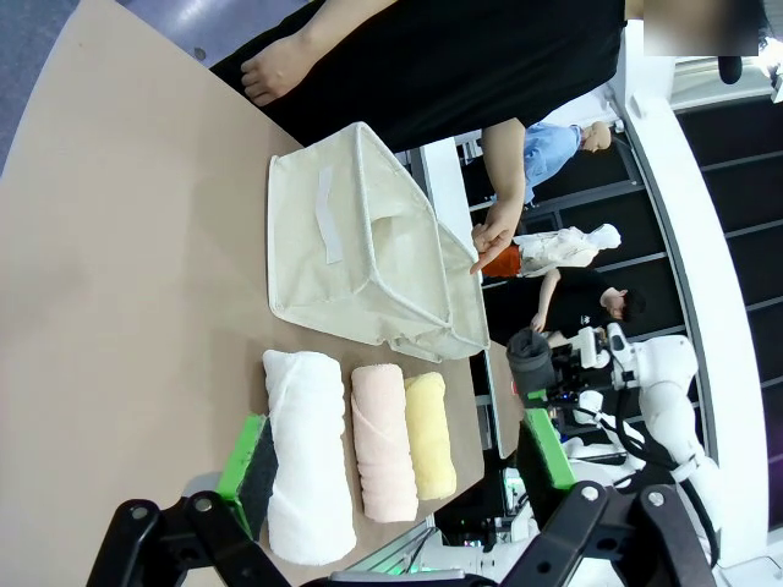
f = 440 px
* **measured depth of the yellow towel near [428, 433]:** 69.5cm
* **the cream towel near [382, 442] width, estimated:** 7.5cm
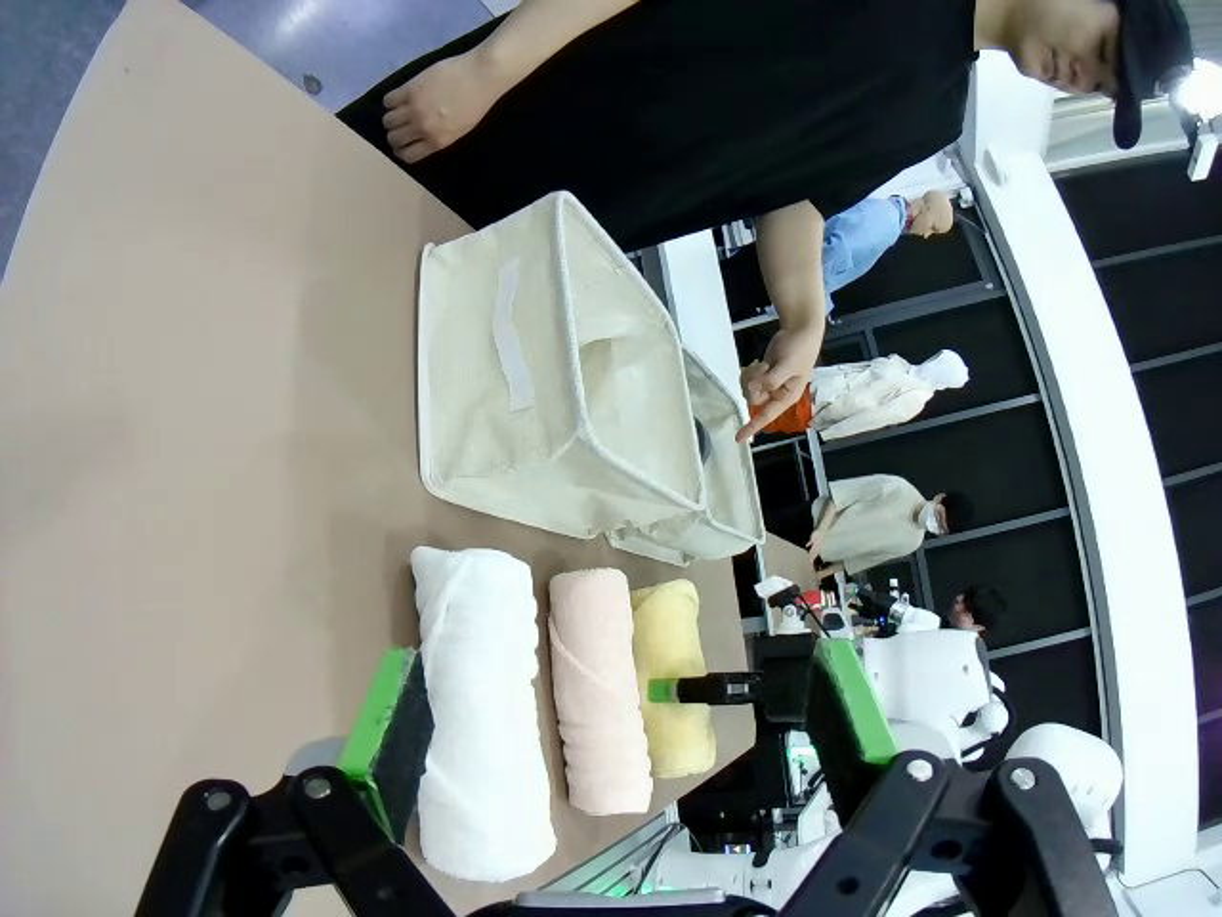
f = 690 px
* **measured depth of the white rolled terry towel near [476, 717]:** 38.5cm
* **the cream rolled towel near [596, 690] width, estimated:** 7.4cm
